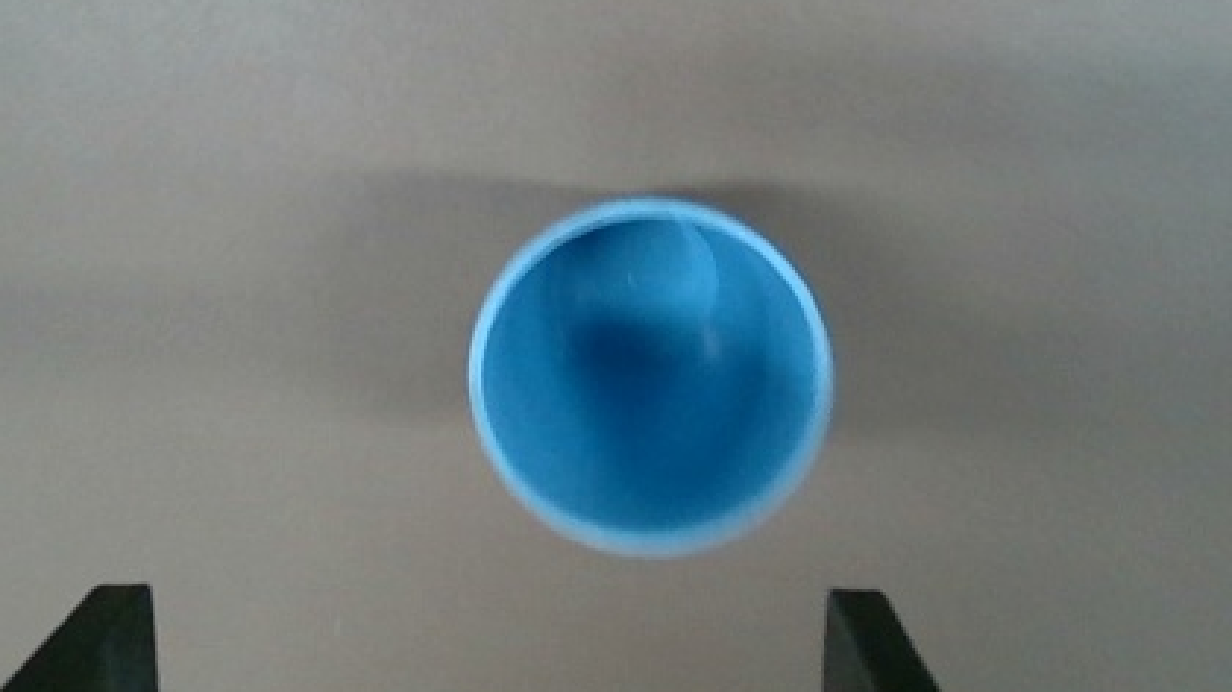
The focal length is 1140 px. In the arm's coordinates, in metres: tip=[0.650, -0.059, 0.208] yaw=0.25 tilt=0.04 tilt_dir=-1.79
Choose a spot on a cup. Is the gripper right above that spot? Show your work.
Cup: at (652, 347)
Where the gripper would land: (529, 414)
Error right in the image ≈ 0.036 m
Error up in the image ≈ -0.002 m
Image right, in the arm's axes = (cos(yaw), sin(yaw)) = (cos(0.25), sin(0.25)) = (0.969, 0.247)
Image up, in the arm's axes = (-sin(yaw), cos(yaw)) = (-0.247, 0.969)
Move = error right * image right + error up * image up = 0.036 * (0.969, 0.247) + (-0.002) * (-0.247, 0.969) = (0.035, 0.007) m
Goal = tip + move = (0.650, -0.059) + (0.035, 0.007) = (0.685, -0.052) m
Distance to move = sqrt(0.035^2 + 0.007^2) = 0.036 m
Lined up (within 0.02 m)? 0.036 >= 0.02, so no
